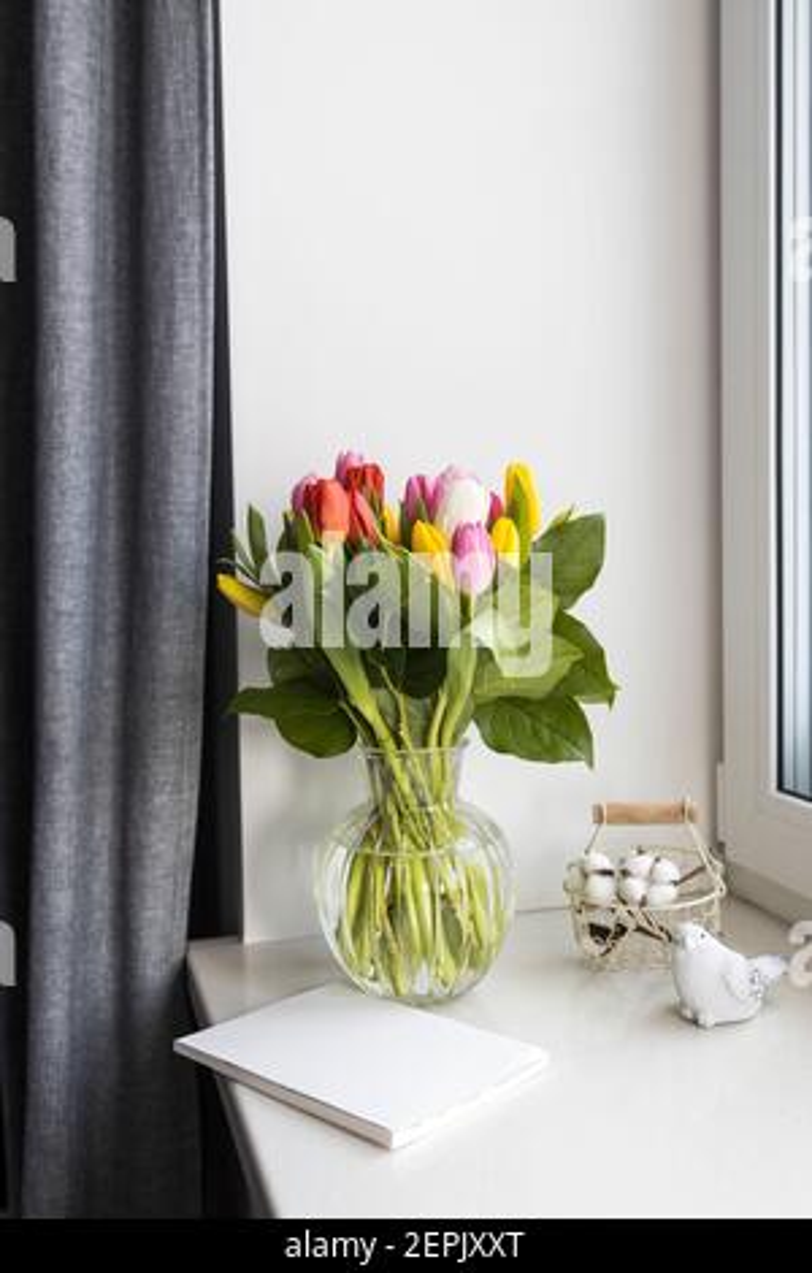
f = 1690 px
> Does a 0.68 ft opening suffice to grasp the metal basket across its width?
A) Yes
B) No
A
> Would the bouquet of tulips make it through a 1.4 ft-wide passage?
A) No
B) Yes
B
